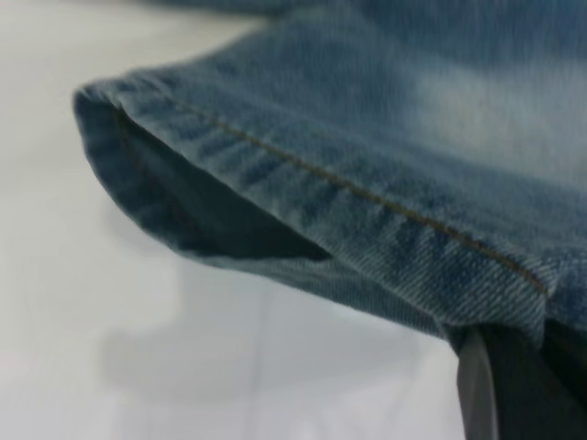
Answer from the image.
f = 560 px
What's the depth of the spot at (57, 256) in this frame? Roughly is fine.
26 centimetres.

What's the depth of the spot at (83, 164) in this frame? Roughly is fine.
26 centimetres.

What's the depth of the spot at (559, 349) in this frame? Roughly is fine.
11 centimetres.

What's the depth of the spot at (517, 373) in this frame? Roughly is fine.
10 centimetres.

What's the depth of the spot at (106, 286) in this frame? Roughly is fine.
26 centimetres.

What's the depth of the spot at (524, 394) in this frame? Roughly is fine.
9 centimetres.

